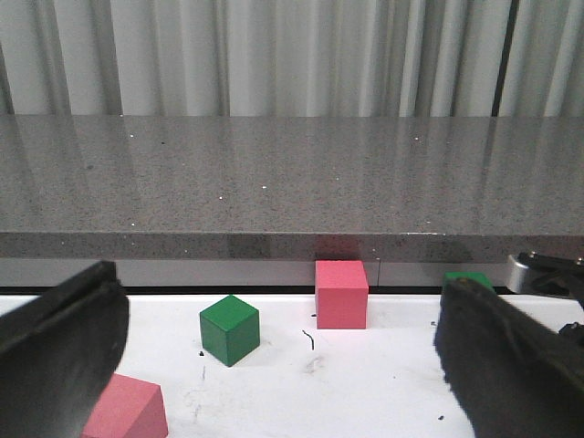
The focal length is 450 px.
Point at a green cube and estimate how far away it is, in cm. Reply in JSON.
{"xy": [230, 323], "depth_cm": 47.3}
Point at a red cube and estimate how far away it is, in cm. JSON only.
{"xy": [341, 289], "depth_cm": 51.2}
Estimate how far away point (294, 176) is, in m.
0.744
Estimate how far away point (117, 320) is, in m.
0.089
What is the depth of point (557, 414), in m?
0.067
